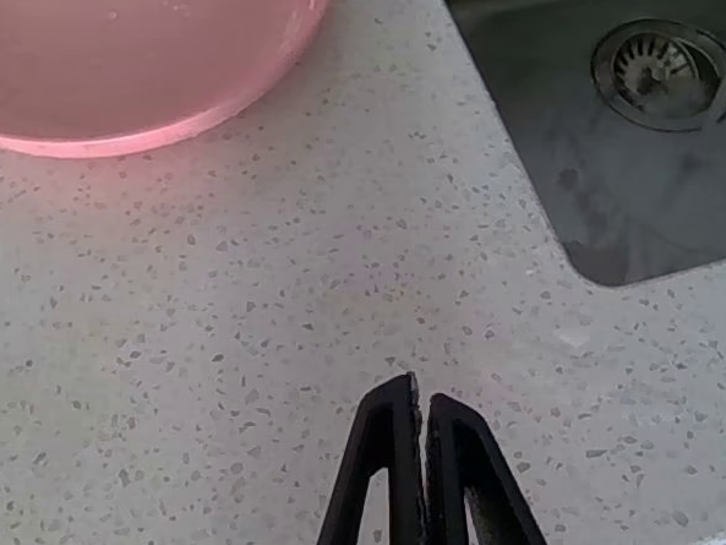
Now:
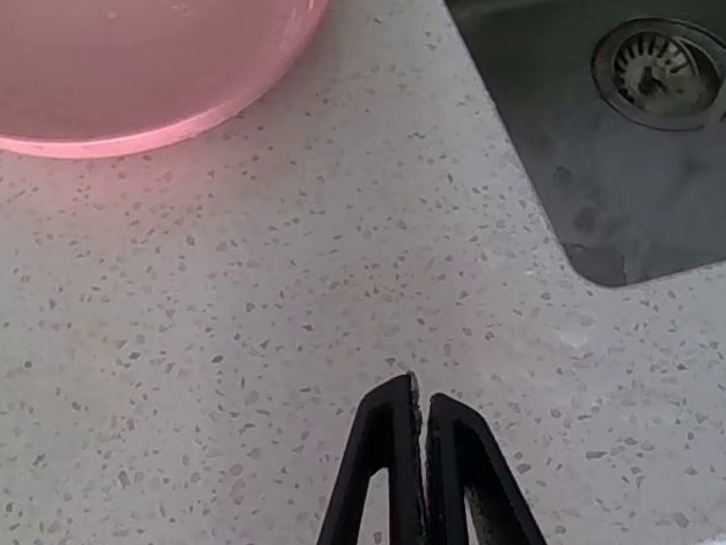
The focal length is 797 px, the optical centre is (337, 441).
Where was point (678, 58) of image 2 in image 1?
[678, 59]
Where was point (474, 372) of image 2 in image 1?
[474, 371]
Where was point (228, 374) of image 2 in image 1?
[228, 373]
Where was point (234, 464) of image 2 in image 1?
[234, 463]
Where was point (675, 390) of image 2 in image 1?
[674, 389]
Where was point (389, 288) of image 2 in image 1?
[390, 287]
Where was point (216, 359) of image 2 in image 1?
[216, 358]
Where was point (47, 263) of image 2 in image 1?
[48, 263]
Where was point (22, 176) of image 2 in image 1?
[23, 176]
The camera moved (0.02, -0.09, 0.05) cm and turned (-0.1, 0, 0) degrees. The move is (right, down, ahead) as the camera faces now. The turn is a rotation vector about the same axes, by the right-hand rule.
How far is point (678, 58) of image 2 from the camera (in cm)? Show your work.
In image 1: (678, 59)
Lens distortion: small
Without the rotation = (678, 59) rotated by (0.1, 0, 0) degrees = (678, 57)
Shift in y = 57 − 58 = -1 px, too small to triangulate
Depth ≈ 64.7 cm
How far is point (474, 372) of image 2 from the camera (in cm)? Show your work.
In image 1: (474, 371)
Lens distortion: small
Without the rotation = (474, 371) rotated by (0.1, 0, 0) degrees = (474, 370)
Shift in y = 370 − 372 = -2 px, too small to triangulate
Depth ≈ 28.5 cm
